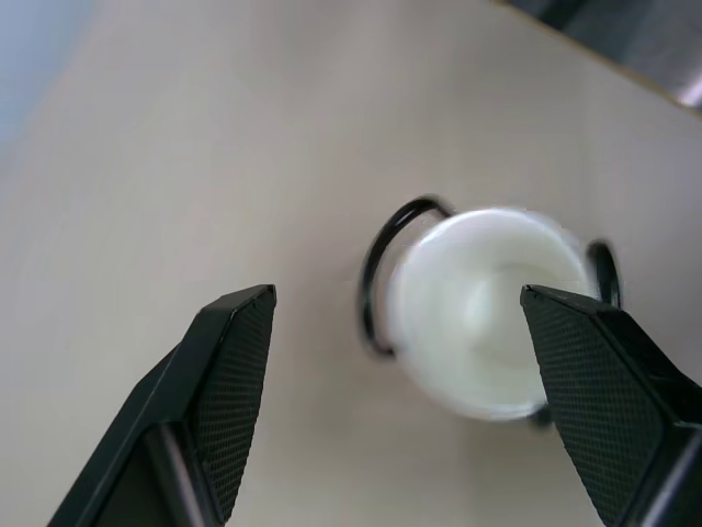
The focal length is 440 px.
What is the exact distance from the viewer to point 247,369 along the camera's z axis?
8.2 centimetres

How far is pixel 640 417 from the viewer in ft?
0.210

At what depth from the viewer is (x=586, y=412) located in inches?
3.06

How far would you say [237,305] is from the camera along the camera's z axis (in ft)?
0.265

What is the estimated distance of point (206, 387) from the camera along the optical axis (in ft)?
0.208

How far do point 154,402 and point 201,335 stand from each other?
1.4cm

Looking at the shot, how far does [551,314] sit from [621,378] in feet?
0.082

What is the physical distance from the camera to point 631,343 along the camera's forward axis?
0.231 feet

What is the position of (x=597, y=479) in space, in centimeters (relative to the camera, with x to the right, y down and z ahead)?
(4.3, 3.7, 7.5)

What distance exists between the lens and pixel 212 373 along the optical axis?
6.5 cm

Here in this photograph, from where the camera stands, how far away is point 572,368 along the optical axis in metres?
0.083

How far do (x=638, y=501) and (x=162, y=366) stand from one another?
77 mm

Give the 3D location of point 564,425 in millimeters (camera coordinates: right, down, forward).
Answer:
(43, 32, 87)

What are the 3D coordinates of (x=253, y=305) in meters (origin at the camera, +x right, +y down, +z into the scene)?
(-0.019, 0.008, 0.087)

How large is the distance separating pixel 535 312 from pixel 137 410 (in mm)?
82

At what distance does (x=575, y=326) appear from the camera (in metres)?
0.081
